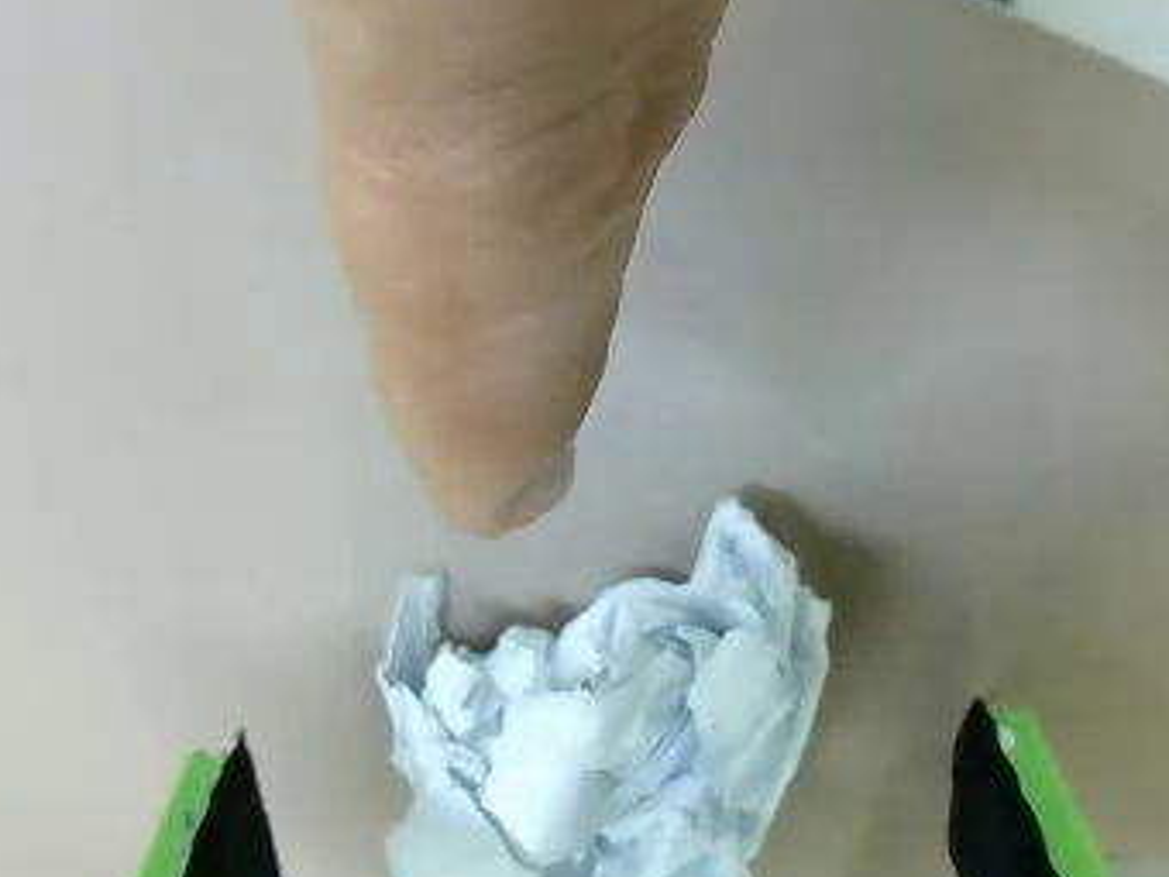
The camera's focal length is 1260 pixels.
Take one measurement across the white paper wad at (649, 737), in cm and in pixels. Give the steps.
Real size ≈ 5.3 cm
Edges: (394, 753), (813, 728)
Size in the image = √((813 − 394)² + (753 − 728)²) = 420 px
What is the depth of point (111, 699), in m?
0.183
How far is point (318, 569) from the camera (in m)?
0.170
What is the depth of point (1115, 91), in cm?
13.6
